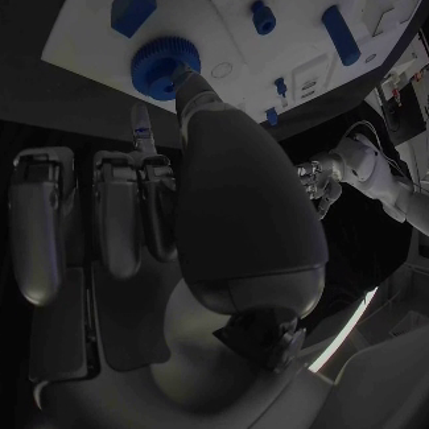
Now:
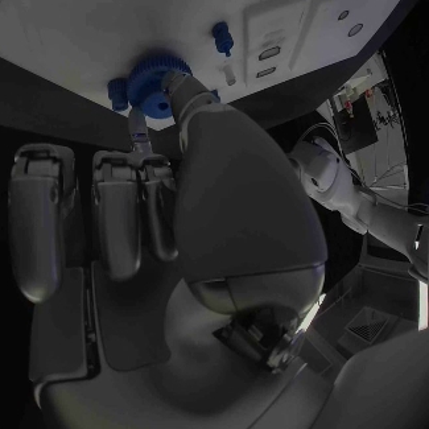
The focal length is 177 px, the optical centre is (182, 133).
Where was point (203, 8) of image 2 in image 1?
[271, 75]
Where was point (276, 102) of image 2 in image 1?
[319, 106]
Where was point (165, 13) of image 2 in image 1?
[252, 80]
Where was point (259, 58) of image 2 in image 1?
[302, 89]
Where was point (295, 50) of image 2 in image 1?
[326, 79]
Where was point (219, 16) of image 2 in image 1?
[279, 76]
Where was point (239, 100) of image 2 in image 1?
[290, 110]
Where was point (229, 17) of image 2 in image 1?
[284, 75]
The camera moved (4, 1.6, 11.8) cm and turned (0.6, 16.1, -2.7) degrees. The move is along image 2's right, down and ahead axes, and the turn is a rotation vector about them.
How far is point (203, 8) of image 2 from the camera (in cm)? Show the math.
Same point in image 1: (271, 75)
Lens distortion: too large to triangulate
Depth ≈ 11.1 cm
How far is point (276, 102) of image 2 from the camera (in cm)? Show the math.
Same point in image 1: (319, 106)
Lens distortion: too large to triangulate
Depth ≈ 35.2 cm
